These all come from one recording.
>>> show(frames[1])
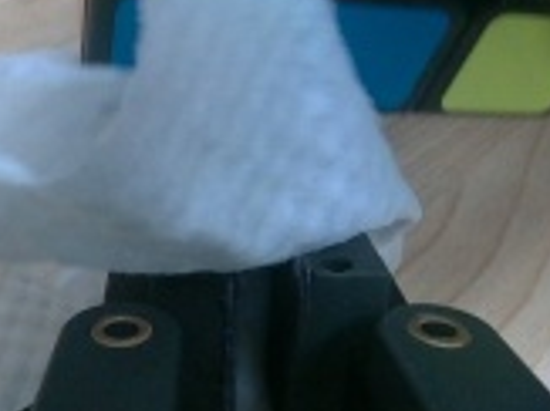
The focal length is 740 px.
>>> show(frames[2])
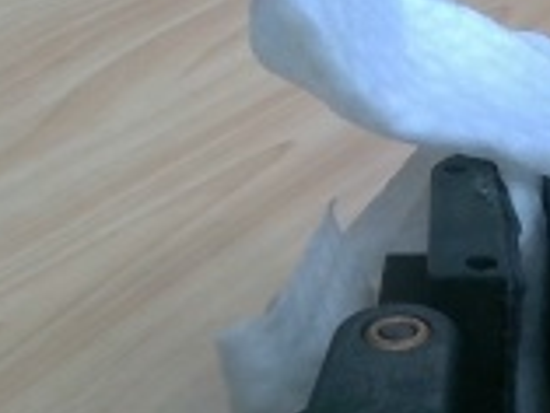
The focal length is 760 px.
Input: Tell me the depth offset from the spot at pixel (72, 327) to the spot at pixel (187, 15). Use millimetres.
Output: 69 mm.
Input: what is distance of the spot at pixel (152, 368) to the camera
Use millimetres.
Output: 200 mm.
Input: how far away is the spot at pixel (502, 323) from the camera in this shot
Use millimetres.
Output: 68 mm.
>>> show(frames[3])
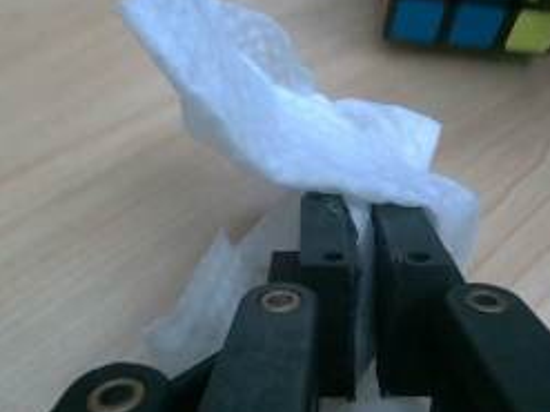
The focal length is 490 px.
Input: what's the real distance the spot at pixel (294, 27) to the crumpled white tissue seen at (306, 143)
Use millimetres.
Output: 98 mm.
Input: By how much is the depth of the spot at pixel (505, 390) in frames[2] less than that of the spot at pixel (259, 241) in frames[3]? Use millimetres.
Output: 31 mm.
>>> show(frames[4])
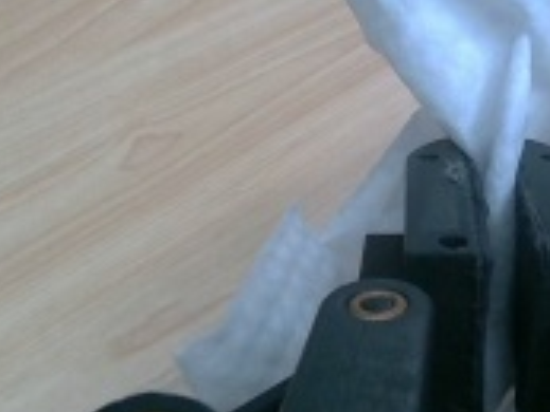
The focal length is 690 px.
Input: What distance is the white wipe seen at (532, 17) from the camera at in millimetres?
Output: 88 mm.
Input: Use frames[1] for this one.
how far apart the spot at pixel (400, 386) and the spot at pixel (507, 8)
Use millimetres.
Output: 38 mm.
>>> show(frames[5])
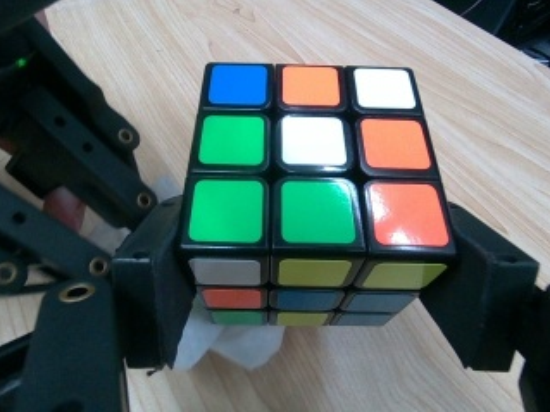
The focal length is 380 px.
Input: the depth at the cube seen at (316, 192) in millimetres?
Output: 71 mm.
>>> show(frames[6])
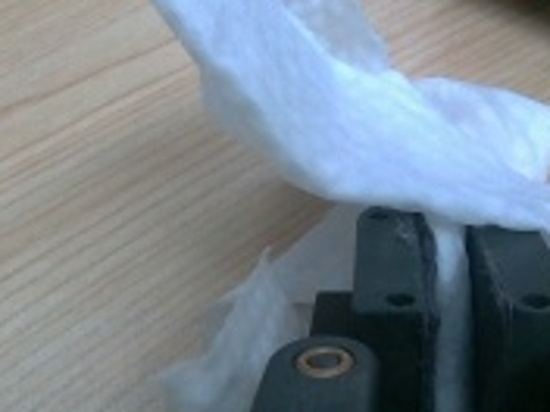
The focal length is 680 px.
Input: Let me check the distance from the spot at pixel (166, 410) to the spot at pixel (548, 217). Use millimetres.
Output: 59 mm.
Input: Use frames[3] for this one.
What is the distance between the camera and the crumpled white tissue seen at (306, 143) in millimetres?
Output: 88 mm.
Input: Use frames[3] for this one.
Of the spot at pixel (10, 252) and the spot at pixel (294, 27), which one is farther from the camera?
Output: The spot at pixel (294, 27).
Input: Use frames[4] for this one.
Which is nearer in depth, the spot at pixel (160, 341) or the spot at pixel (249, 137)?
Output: The spot at pixel (160, 341).
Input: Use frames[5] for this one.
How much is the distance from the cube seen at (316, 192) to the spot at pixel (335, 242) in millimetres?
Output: 11 mm.
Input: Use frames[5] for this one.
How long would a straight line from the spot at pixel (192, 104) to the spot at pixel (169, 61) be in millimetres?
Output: 52 mm.
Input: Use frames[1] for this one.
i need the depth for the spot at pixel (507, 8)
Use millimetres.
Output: 74 mm.
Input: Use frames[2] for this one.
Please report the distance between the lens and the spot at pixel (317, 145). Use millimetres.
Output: 237 mm.
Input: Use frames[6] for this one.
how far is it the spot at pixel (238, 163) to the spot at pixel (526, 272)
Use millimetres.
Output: 67 mm.
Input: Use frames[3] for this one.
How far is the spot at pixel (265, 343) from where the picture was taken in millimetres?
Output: 60 mm.
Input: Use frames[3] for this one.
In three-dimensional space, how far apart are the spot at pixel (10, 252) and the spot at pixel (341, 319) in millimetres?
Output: 92 mm.
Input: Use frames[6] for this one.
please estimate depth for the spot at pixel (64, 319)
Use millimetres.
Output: 115 mm.
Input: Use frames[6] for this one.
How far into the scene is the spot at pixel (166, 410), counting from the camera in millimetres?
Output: 99 mm.
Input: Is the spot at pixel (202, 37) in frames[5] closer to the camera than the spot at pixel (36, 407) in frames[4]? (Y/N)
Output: N.
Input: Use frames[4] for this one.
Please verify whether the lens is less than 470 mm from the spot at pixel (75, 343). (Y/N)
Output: Y.
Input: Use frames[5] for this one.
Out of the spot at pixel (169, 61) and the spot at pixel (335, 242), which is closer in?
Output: The spot at pixel (335, 242).
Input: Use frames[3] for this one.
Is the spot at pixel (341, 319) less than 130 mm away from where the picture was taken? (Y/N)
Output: Y.
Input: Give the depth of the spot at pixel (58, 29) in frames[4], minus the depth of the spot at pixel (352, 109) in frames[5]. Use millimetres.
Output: 192 mm.
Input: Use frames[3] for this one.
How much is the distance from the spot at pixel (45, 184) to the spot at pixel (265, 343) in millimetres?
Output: 100 mm.
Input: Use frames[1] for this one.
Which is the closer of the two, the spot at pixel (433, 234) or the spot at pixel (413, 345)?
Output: The spot at pixel (413, 345).
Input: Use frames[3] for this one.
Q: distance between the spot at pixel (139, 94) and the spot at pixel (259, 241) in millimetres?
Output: 77 mm.
